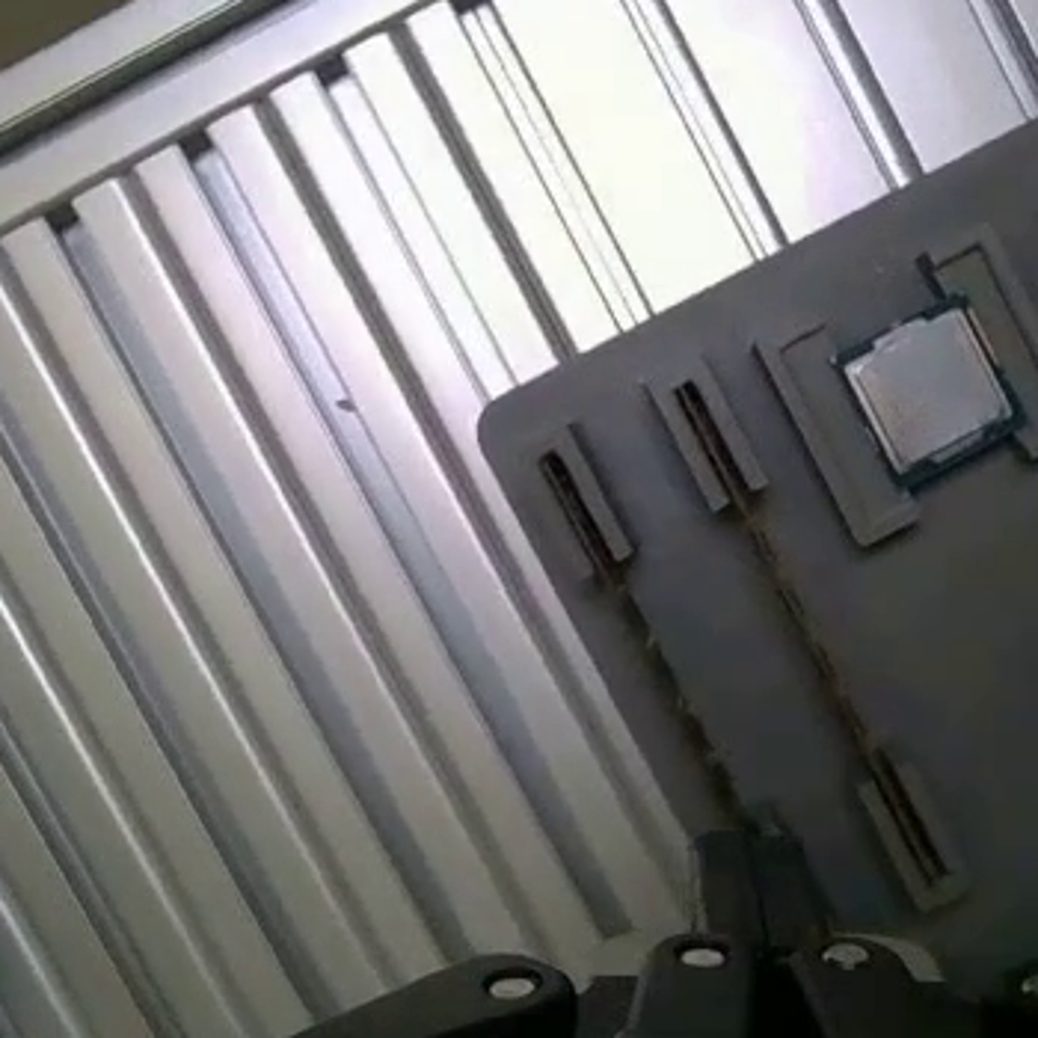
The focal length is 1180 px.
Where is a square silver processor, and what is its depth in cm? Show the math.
Location: (929, 389)
Endpoints: (899, 328), (961, 453)
Apparent size = √((961 − 899)² + (453 − 328)²) = 140 px
Real size ≈ 3.4 cm
Depth = focal length × real size / apparent size = 1180 × 3.4 / 140 = 28.7 cm
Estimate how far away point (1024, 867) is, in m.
0.30
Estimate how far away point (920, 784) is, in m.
0.29
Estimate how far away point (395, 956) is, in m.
0.31
